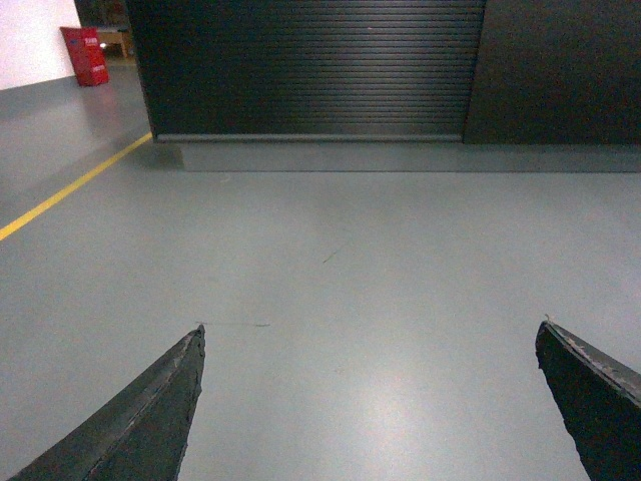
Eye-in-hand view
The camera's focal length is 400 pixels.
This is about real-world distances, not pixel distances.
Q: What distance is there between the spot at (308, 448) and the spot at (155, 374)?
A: 71.3 centimeters.
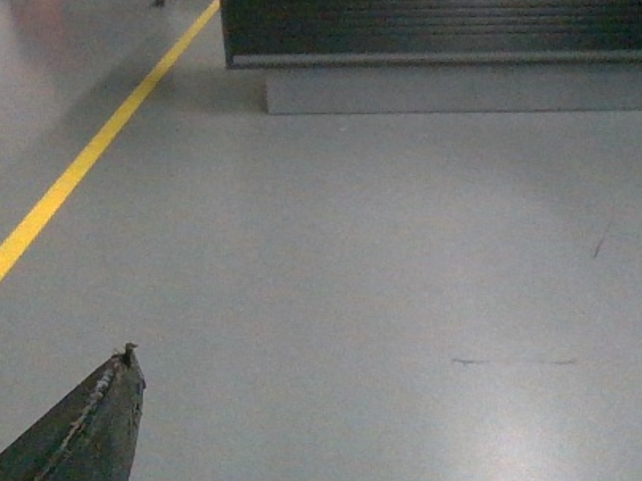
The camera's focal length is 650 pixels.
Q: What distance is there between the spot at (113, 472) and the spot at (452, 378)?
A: 86.7 centimeters.
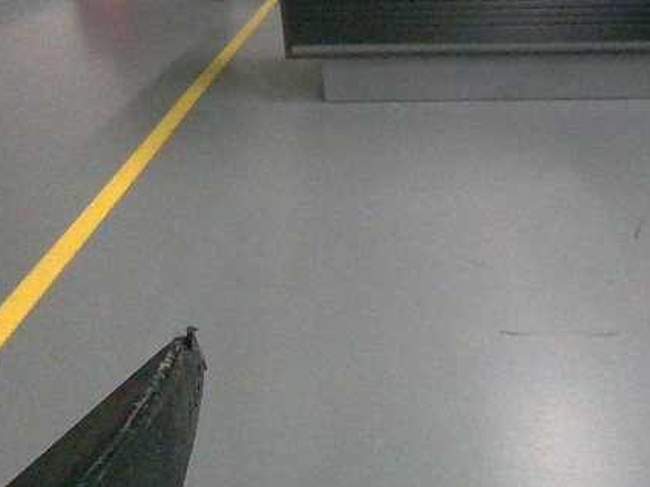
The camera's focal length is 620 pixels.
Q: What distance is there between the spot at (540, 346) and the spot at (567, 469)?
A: 21.2 centimeters.
